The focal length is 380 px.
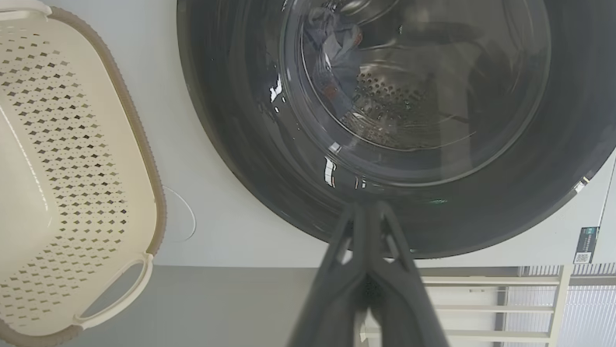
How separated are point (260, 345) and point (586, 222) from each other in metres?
0.903

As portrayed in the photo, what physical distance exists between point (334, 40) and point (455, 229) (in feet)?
0.895

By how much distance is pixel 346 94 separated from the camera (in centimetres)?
47.4

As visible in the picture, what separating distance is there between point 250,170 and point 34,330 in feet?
0.812

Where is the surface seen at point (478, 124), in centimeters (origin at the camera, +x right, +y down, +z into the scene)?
(20.5, -5.9, 43.0)

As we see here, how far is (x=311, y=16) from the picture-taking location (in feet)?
1.417

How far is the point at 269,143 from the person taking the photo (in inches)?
18.22

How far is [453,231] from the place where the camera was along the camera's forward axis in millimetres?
455

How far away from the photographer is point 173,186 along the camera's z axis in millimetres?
573

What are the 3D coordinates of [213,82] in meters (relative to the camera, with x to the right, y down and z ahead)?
(-0.100, -0.098, 0.436)

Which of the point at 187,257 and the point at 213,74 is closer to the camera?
the point at 213,74

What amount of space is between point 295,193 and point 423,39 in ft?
0.789

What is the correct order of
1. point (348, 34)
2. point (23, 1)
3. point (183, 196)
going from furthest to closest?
point (183, 196) → point (348, 34) → point (23, 1)

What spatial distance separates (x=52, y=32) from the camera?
419 millimetres

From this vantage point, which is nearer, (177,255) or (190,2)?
(190,2)

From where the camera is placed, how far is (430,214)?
0.463 m

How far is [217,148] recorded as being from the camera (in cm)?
47.6

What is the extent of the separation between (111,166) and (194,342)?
45.5 cm

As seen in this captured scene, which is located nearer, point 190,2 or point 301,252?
point 190,2

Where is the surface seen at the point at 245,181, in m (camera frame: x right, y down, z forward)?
(-0.074, 0.011, 0.487)

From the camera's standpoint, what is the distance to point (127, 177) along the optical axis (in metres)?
0.514

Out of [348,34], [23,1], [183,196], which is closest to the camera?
[23,1]

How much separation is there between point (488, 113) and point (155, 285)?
0.618 m
